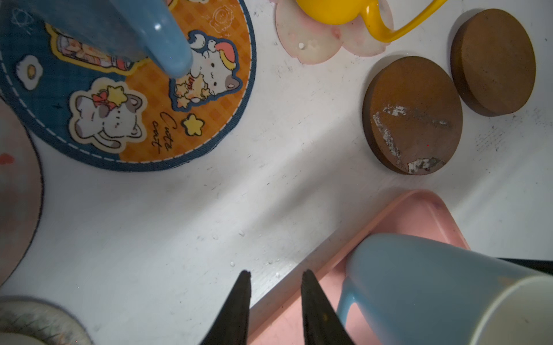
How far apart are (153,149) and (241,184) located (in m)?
0.071

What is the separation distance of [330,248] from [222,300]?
102 mm

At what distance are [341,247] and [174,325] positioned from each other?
0.151 meters

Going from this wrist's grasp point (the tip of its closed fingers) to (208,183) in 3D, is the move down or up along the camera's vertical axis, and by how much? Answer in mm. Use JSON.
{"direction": "up", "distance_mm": 39}

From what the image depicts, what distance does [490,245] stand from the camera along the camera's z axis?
0.721 ft

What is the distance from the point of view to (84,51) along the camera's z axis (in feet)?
0.459

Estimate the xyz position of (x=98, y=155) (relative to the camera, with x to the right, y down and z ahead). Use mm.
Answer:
(-129, -9, 141)

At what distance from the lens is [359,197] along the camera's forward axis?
0.611 ft

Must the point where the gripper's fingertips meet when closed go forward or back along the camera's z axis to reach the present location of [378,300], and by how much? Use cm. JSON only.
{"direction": "forward", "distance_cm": 2.1}

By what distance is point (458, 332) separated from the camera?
81 millimetres

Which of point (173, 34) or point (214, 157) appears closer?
point (173, 34)

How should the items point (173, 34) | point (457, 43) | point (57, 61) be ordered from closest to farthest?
1. point (173, 34)
2. point (57, 61)
3. point (457, 43)

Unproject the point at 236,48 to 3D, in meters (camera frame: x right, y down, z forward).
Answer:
(-0.033, -0.094, 0.163)

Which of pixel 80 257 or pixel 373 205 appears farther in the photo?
pixel 373 205

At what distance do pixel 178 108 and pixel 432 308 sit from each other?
0.636 ft

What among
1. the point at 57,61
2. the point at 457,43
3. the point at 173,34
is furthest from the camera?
the point at 457,43

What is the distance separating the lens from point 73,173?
13.9 cm

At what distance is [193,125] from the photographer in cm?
15.5

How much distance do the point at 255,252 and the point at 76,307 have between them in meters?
0.130

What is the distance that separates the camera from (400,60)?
186mm

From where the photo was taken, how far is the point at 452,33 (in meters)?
0.214

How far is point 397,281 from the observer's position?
0.113 meters

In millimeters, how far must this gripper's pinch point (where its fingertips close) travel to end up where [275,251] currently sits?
75

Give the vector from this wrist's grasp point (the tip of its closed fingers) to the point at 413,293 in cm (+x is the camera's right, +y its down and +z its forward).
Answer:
(7.2, 1.1, 0.6)

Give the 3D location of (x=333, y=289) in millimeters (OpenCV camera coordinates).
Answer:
(53, 103, 176)

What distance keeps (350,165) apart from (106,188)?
0.660 feet
